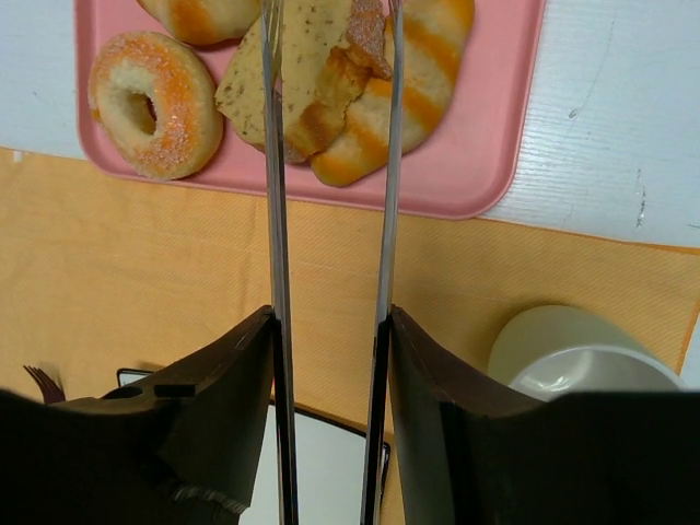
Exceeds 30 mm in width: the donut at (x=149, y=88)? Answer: Yes
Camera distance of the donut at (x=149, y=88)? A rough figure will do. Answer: The depth is 26 cm.
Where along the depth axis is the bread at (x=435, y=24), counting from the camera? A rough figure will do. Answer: I'd estimate 22 cm.
